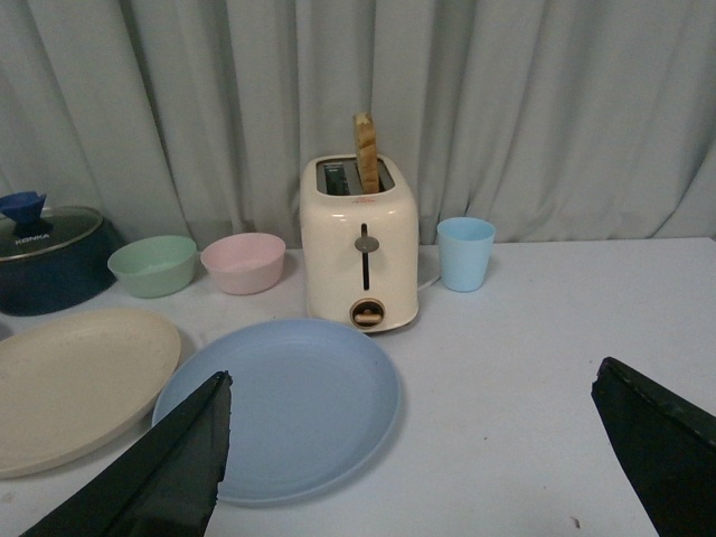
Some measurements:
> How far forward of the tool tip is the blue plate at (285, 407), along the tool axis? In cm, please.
Around 23 cm.
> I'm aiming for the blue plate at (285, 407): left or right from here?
Left.
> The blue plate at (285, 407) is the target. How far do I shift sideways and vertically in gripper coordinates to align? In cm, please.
Left: 8 cm, down: 26 cm.
